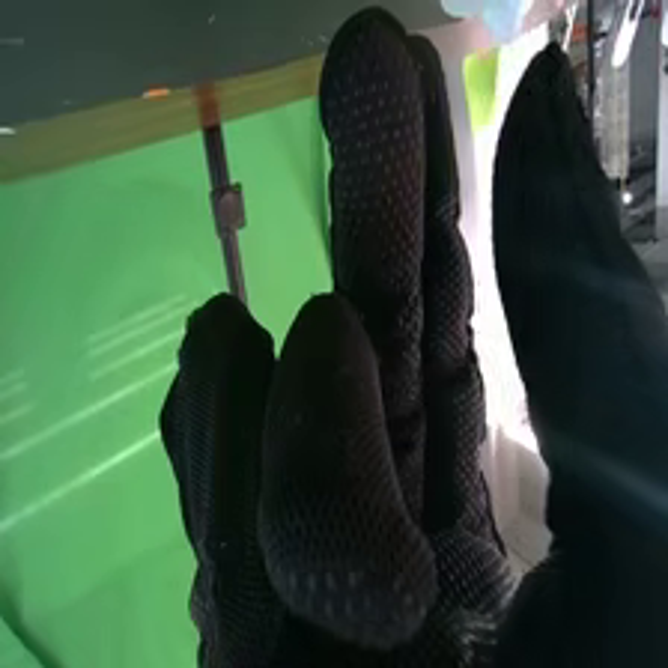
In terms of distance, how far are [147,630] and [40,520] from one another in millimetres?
358

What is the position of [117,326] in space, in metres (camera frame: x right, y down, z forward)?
(-0.650, -0.008, 0.990)

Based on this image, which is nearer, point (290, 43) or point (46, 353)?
point (290, 43)

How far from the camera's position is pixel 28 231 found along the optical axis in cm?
88.9

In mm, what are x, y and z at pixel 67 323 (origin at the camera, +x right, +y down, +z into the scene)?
(-753, -12, 930)

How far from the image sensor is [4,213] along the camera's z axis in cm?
86.5

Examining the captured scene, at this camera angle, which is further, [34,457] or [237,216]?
[34,457]

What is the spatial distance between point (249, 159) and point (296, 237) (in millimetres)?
230

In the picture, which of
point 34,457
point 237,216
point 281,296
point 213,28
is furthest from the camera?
point 281,296

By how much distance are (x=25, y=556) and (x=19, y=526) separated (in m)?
0.050

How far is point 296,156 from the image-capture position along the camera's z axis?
1.244 metres

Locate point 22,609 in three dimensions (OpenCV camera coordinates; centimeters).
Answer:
(-85.6, 42.6, 91.2)

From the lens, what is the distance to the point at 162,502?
3.525ft

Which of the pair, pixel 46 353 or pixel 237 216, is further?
pixel 46 353

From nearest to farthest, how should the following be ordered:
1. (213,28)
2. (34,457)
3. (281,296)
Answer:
(213,28), (34,457), (281,296)

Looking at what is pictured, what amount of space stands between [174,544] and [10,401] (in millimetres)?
489

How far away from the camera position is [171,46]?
20.3 cm

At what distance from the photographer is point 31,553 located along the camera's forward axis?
3.006ft

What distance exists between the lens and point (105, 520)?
99.5 centimetres

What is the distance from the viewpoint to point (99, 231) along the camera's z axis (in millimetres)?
961

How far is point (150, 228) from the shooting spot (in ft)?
3.384

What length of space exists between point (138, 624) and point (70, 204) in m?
0.742

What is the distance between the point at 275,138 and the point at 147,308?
20.88 inches
